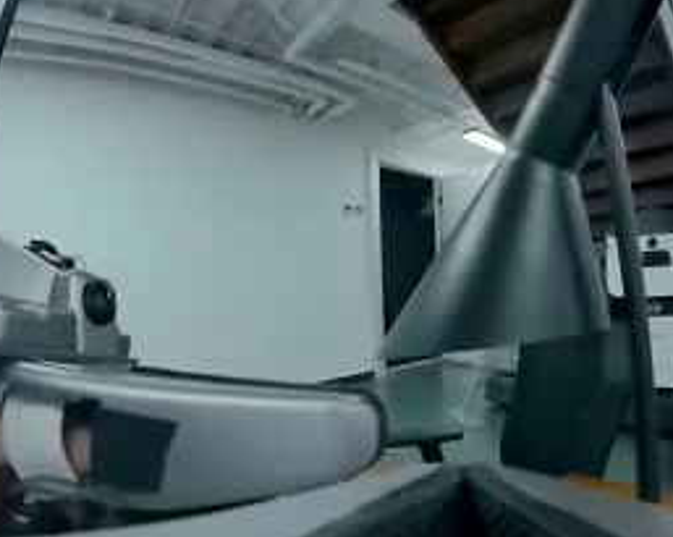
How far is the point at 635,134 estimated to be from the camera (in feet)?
6.328

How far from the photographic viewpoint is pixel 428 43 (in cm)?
228.0

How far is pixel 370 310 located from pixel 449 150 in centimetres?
200.9

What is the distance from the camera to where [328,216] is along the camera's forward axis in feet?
11.369

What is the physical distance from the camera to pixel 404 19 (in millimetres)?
2095

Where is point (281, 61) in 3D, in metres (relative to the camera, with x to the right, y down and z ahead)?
(-0.493, -1.598, 3.010)

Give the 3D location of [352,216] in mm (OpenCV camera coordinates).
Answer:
(130, -467, 3575)

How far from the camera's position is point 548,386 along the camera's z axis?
2.893 ft

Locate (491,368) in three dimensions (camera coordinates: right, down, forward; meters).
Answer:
(0.930, 0.630, 2.276)

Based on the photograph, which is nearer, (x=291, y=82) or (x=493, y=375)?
(x=493, y=375)

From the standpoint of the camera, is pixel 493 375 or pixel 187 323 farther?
pixel 187 323

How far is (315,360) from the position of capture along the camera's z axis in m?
3.317

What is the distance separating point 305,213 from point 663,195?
2804 mm

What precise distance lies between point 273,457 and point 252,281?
3088 mm

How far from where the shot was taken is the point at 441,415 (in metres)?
2.442

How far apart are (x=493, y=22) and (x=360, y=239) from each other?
7.041 feet

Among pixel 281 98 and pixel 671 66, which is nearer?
pixel 671 66

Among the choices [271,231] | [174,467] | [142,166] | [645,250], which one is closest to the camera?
[174,467]

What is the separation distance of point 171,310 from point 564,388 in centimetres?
262.4

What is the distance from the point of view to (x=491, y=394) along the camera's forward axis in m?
2.258

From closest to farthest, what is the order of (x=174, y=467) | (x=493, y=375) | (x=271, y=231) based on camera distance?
(x=174, y=467), (x=493, y=375), (x=271, y=231)

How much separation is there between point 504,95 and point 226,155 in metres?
2.065

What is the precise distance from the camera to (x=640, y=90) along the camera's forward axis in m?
1.715
